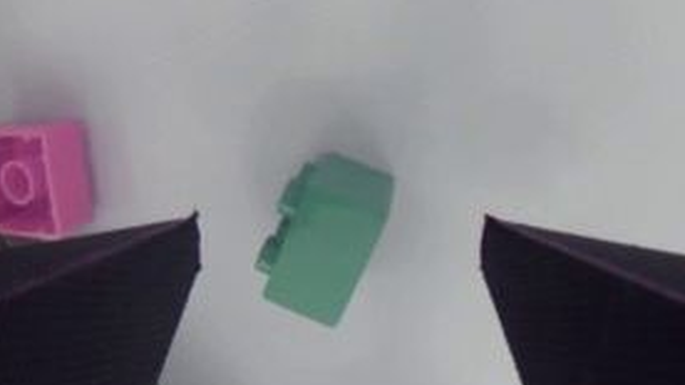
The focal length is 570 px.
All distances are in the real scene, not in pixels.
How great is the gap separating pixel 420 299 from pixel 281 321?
1.66 inches

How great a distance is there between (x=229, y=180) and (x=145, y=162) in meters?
0.027

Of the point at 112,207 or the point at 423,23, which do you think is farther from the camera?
the point at 112,207

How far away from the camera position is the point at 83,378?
0.229 feet

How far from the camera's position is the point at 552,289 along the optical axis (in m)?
0.085

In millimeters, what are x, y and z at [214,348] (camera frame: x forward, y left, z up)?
(176, 41, -52)

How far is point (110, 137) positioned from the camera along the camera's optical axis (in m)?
0.160

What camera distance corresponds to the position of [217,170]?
0.517 feet

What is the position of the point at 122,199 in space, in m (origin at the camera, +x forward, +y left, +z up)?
(0.165, 0.067, -0.004)

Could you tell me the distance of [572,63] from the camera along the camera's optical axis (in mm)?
136

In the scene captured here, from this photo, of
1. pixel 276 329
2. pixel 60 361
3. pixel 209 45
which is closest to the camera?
pixel 60 361

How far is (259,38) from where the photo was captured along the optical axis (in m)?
0.145

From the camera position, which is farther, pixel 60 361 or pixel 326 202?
pixel 326 202

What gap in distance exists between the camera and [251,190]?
0.518 feet

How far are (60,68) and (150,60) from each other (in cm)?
3.3

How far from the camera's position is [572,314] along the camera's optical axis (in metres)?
0.079

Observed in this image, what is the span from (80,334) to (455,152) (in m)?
0.105

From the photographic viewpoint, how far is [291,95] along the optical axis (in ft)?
0.487

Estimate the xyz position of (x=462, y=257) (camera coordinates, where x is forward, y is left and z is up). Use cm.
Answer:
(15.5, -3.3, -1.9)

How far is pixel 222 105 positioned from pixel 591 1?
104 mm

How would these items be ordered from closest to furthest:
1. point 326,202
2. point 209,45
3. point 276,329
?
point 326,202, point 209,45, point 276,329

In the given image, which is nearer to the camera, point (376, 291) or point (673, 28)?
point (673, 28)

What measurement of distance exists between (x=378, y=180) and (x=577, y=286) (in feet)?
0.242
